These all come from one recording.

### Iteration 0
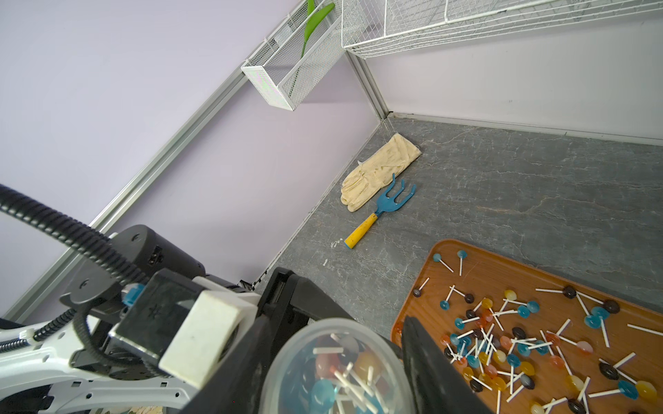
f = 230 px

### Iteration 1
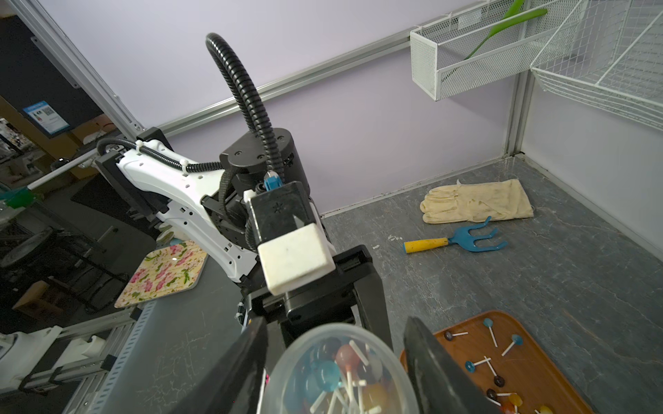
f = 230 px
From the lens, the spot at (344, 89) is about 59.7 cm away.
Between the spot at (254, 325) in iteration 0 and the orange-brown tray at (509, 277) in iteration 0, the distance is 42.7 cm.
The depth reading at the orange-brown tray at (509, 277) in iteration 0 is 37.0 cm.
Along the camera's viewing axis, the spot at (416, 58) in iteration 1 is 53.1 cm out.
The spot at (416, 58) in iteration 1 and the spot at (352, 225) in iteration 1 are 43.2 cm apart.
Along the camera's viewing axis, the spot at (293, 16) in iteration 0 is 57.0 cm out.
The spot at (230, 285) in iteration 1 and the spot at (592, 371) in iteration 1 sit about 76.2 cm from each other.
